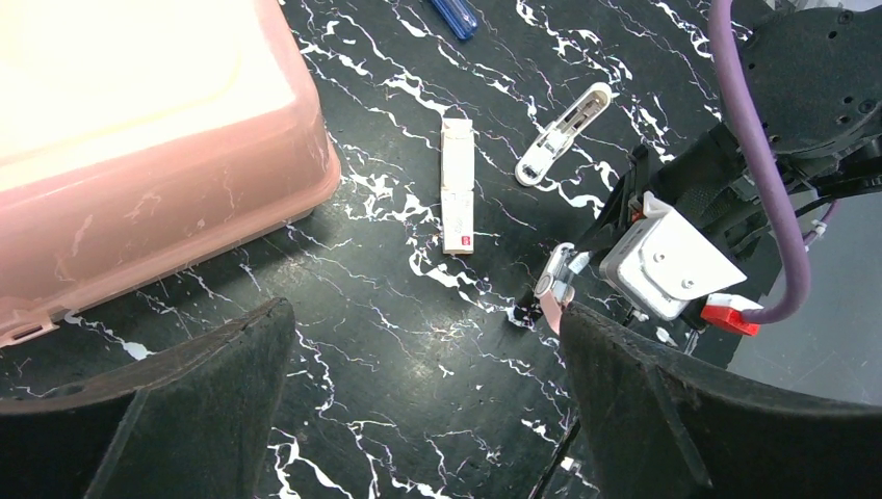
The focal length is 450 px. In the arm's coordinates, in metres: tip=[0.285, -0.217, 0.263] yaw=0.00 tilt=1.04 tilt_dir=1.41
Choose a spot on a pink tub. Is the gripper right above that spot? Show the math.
Pink tub: at (166, 151)
Going straight down, the gripper lands at: (351, 313)
Error right in the picture ≈ -0.093 m
Error up in the picture ≈ 0.060 m
Picture right, in the arm's axes = (cos(yaw), sin(yaw)) = (cos(0.00), sin(0.00)) = (1.000, 0.000)
Picture up, in the arm's axes = (-sin(yaw), cos(yaw)) = (0.000, 1.000)
Move = error right × picture right + error up × picture up = -0.093 × (1.000, 0.000) + 0.060 × (0.000, 1.000) = (-0.093, 0.060) m
New position = tip + move = (0.285, -0.217) + (-0.093, 0.060) = (0.192, -0.157) m
Distance to move = √((-0.093)² + 0.060²) = 0.111 m
Lined up (within 0.02 m)? 0.111 ≥ 0.02, so no
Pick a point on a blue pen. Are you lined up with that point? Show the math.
Blue pen: at (464, 23)
Going straight down, the gripper lands at: (351, 313)
Error right in the picture ≈ 0.098 m
Error up in the picture ≈ 0.277 m
Picture right, in the arm's axes = (cos(yaw), sin(yaw)) = (cos(0.00), sin(0.00)) = (1.000, 0.000)
Picture up, in the arm's axes = (-sin(yaw), cos(yaw)) = (0.000, 1.000)
Move = error right × picture right + error up × picture up = 0.098 × (1.000, 0.000) + 0.277 × (0.000, 1.000) = (0.098, 0.277) m
New position = tip + move = (0.285, -0.217) + (0.098, 0.277) = (0.383, 0.060) m
Distance to move = √(0.098² + 0.277²) = 0.294 m
Lined up (within 0.02 m)? 0.294 ≥ 0.02, so no
